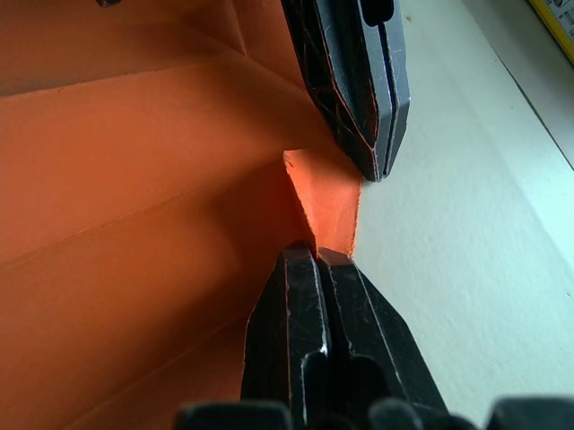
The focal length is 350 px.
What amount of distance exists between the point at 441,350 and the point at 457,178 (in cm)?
7.3

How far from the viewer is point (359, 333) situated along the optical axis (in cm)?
6.3

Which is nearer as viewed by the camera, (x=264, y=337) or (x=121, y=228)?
(x=264, y=337)

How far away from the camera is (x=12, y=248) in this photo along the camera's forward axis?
85 mm

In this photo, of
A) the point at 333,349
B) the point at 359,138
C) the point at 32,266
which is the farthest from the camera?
the point at 359,138

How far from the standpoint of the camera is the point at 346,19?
9.6cm

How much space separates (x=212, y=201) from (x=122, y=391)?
55mm

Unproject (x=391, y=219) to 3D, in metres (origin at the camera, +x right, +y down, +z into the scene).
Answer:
(0.037, 0.002, 0.126)

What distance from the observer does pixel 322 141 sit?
12.8cm

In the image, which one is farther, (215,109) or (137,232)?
(215,109)

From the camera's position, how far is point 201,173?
4.31 inches

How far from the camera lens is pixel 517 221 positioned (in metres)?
0.150

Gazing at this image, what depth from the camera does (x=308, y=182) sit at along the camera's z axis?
4.55 inches

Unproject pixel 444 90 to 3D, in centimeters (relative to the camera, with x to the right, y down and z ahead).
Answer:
(7.7, -6.1, 17.0)

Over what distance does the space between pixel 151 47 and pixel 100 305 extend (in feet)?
0.283

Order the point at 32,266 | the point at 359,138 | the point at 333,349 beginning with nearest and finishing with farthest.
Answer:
the point at 333,349
the point at 32,266
the point at 359,138

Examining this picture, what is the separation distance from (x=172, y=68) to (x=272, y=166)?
0.049 meters

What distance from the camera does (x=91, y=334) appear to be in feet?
0.275

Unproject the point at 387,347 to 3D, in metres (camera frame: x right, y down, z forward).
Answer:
(0.018, 0.023, 0.061)

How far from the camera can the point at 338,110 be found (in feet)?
0.362

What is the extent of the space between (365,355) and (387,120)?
0.240 feet

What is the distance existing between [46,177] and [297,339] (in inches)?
3.20
